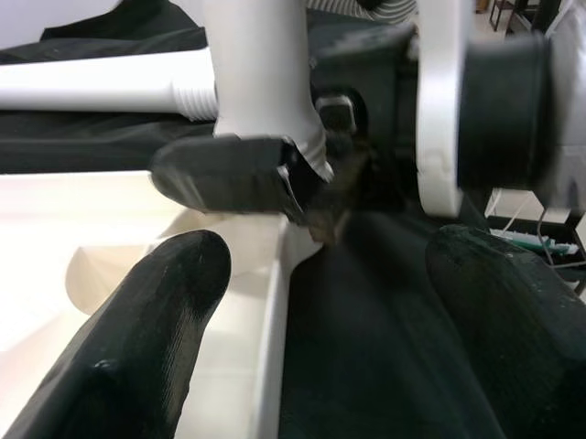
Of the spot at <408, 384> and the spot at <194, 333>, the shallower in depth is the spot at <194, 333>.
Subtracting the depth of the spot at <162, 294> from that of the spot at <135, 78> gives 9.3 inches.
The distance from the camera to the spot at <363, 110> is 4.5 inches.
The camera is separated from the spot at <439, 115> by 3.6 inches.
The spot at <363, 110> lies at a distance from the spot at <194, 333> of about 3.2 inches.
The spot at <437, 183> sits 3.9 inches from the camera.
